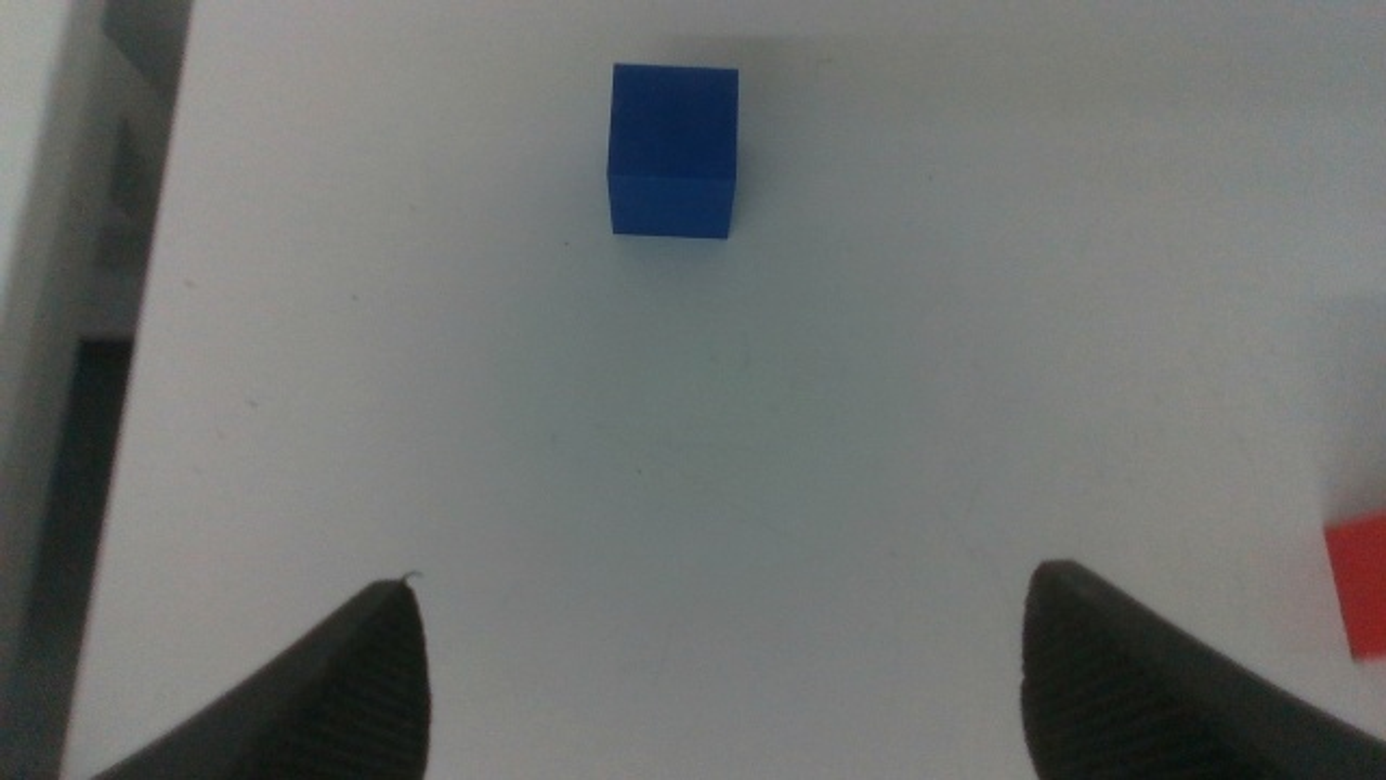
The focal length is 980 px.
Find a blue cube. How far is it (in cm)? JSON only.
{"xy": [672, 148], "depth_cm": 37.3}
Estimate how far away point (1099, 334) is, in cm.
41.1
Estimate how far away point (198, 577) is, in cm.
36.9
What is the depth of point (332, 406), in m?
0.387
